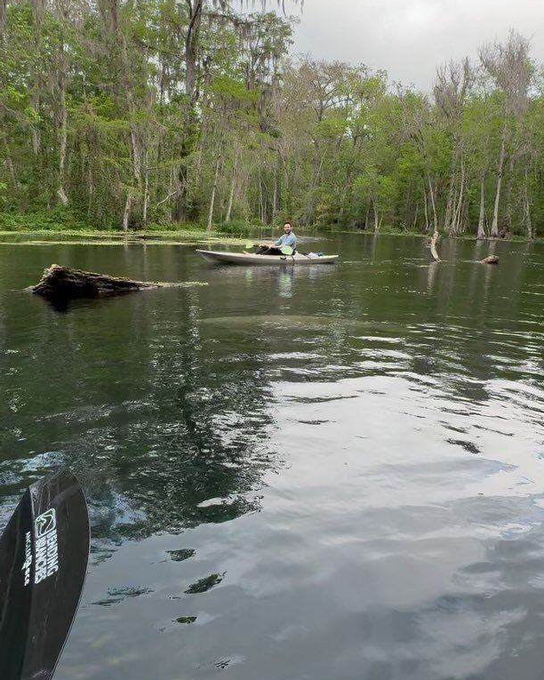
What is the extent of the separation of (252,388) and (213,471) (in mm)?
2050

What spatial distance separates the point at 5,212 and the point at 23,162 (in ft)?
16.3

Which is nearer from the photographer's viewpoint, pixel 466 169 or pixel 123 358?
pixel 123 358

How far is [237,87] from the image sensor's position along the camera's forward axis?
30.1 m

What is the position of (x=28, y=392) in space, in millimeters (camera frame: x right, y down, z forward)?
(-2571, 553, 5619)

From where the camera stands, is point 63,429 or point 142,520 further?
point 63,429

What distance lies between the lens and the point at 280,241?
63.1 ft

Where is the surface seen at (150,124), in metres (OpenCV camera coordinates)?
(-6.46, -11.48, 27.89)

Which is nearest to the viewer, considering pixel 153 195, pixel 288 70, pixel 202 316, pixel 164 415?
pixel 164 415

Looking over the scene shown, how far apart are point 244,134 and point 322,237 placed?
15277 mm

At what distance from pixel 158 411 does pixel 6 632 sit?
3.18 meters

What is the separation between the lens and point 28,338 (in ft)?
25.3

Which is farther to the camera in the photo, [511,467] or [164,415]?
[164,415]

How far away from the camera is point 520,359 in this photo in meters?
7.69

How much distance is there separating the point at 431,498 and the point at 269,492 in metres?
1.15

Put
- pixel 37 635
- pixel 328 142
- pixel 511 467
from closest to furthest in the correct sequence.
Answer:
pixel 37 635, pixel 511 467, pixel 328 142

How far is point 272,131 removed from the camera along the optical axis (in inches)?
1272

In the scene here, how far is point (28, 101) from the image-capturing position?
31511 millimetres

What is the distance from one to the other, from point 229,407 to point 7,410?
2.14m

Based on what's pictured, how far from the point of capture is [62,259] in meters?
17.1

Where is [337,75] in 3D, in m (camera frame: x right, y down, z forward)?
(6.21, -25.22, 50.08)

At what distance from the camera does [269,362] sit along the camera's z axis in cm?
714

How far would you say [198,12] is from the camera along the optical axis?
29.3 meters
